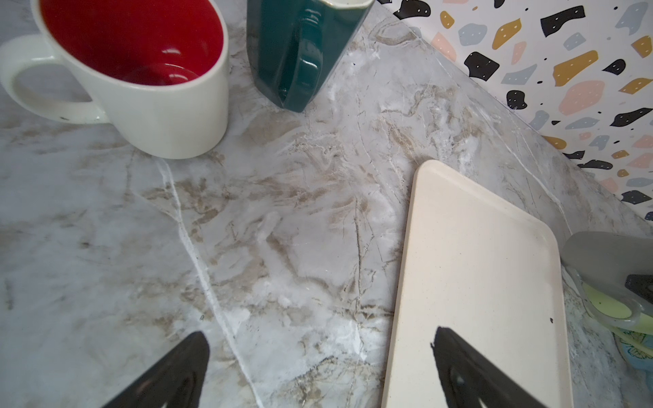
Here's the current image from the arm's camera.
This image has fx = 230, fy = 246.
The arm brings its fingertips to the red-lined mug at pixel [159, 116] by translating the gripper 9.4 cm left, 7.5 cm up and 7.9 cm forward.
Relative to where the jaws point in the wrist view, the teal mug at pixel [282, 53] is 10.9 cm up.
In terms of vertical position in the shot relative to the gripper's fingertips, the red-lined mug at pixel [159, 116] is further up.
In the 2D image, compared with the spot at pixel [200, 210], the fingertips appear lower.
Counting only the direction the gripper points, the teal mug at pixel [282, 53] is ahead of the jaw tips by 13.1 cm.
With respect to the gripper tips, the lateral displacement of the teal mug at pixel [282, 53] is 2.8 cm left.
